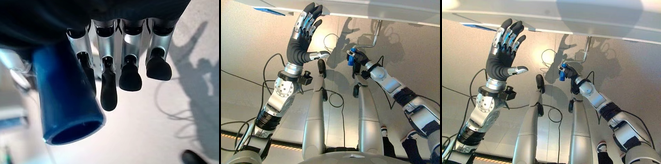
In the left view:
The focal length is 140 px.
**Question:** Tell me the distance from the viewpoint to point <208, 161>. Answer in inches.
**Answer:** Its depth is about 15.9 inches.

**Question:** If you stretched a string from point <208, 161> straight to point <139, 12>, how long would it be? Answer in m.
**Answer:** They're about 0.515 metres apart.

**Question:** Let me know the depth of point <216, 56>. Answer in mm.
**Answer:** It's 350 millimetres away.

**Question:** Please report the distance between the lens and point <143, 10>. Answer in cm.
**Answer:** Depth: 7.5 centimetres.

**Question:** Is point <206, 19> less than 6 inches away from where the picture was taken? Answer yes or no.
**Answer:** No.

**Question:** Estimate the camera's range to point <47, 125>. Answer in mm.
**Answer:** Around 69 millimetres.

